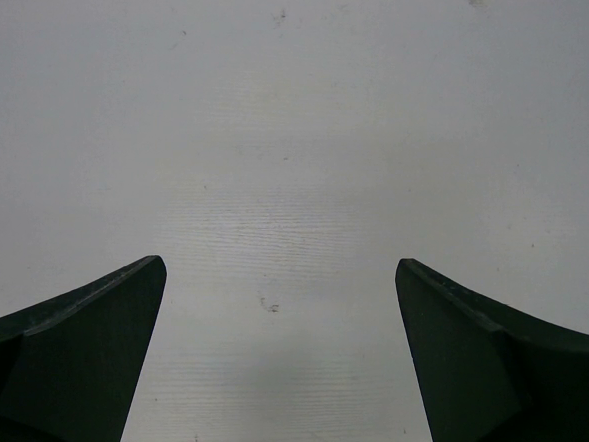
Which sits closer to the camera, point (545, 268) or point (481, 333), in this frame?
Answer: That would be point (481, 333).
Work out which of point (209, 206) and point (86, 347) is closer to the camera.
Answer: That would be point (86, 347).
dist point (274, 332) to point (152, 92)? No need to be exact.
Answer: Around 24 centimetres, point to point.
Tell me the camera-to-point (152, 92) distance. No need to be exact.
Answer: 35 centimetres.
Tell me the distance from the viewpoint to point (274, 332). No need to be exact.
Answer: It's about 32 centimetres away.
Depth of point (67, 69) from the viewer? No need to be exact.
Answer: Approximately 36 centimetres.
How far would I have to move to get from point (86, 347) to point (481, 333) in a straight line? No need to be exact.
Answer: I'd say 9 centimetres.
